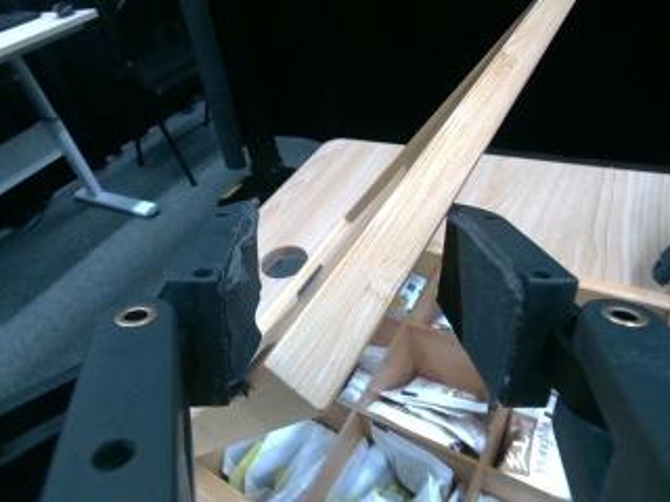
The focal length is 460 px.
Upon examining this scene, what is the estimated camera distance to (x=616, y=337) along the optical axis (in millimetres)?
65

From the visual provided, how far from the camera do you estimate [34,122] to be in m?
1.814

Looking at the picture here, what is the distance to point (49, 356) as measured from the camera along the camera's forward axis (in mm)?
1327

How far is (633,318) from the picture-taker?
0.070m

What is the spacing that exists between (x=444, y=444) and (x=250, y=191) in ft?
5.118

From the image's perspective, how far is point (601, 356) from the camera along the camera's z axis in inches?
2.47

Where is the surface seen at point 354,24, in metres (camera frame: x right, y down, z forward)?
(0.051, -0.592, 1.182)

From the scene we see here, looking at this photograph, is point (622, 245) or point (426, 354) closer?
point (426, 354)

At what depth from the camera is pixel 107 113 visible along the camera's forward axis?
214.0 cm

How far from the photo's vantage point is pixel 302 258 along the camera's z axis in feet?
1.559

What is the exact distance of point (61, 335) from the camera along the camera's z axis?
1.384 meters

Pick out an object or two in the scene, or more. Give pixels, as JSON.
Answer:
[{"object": "lid", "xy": [421, 178]}]

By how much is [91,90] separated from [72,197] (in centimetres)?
49.5

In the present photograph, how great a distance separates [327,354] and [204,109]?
8.819 feet

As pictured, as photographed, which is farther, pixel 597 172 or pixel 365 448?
pixel 597 172

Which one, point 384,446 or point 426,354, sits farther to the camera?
point 426,354

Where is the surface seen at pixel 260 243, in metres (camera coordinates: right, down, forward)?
(-0.083, -0.008, 0.504)

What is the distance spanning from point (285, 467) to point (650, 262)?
349 millimetres
